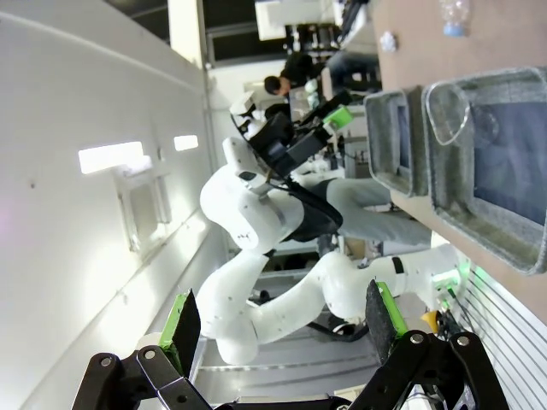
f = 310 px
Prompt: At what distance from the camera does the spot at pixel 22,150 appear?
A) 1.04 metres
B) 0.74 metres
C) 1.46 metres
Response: C

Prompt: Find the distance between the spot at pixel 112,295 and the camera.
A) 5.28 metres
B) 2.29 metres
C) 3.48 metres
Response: B

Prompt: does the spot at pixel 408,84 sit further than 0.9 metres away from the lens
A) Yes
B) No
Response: B

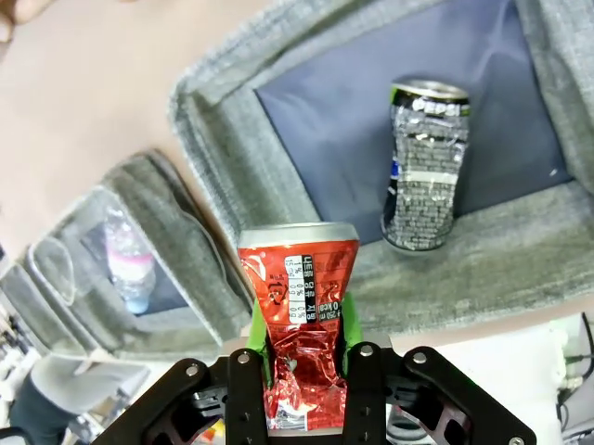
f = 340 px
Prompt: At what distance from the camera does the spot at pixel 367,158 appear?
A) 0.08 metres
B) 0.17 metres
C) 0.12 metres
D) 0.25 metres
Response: D

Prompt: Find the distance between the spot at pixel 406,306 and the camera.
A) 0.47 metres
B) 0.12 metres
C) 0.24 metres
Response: C

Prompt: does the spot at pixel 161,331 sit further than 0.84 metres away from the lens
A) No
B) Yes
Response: A

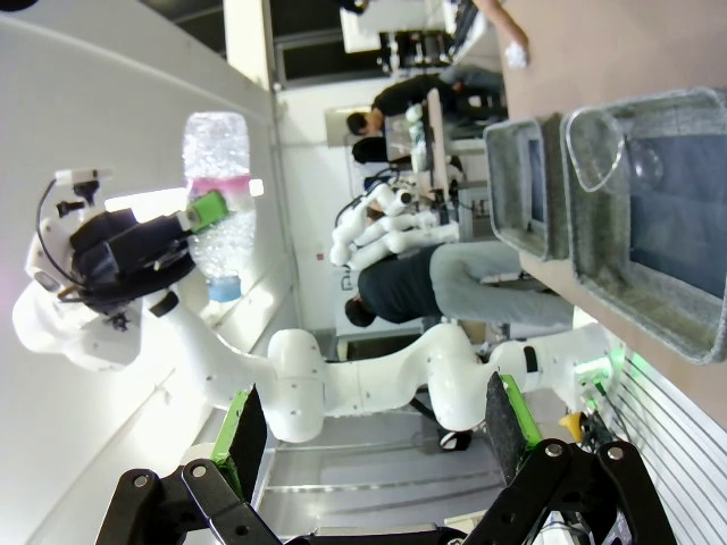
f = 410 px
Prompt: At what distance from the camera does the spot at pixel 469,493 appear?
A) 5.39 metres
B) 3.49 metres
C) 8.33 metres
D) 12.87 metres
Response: B

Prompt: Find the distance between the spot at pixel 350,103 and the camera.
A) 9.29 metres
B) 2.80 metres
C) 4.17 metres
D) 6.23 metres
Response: D

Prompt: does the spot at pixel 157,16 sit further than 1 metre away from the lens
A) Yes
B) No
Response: A

